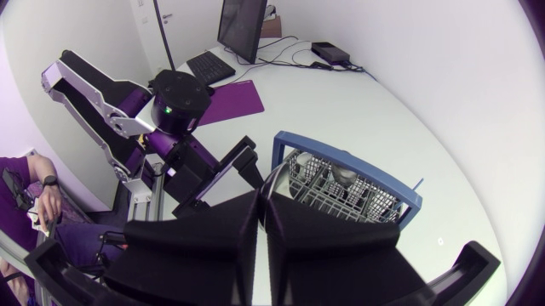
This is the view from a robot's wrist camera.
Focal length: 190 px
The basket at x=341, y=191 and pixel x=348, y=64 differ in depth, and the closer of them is the basket at x=341, y=191.
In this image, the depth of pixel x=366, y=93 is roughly 69.1 cm.
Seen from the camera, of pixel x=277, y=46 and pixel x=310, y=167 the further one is pixel x=277, y=46.
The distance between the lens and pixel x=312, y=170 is 31.6 cm.
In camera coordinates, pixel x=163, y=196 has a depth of 42.7 cm.
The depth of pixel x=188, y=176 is 18.8 cm.
